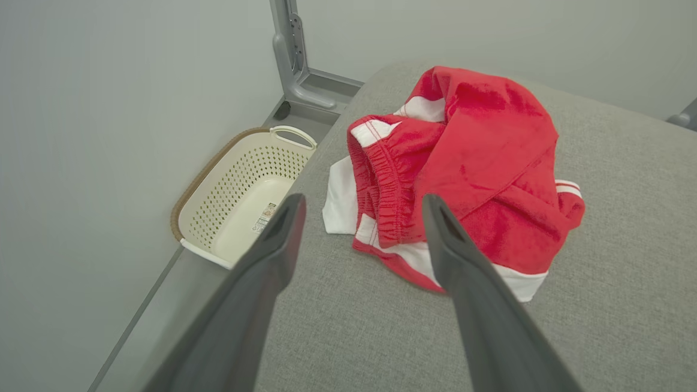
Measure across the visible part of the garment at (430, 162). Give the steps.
Actual size: about 18.7 cm
Edges: (359, 119), (563, 243)
Size in the image = sqrt((563 - 359)^2 + (243 - 119)^2) = 239 px
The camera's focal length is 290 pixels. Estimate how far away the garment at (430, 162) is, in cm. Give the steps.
Distance = focal length * actual size / size in the image = 290 * 18.7 / 239 = 22.7 cm
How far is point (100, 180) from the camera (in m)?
0.389
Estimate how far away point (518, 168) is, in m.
0.238
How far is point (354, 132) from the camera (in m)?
0.260
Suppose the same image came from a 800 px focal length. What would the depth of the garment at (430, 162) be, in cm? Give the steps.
Distance = focal length * actual size / size in the image = 800 * 18.7 / 239 = 62.6 cm
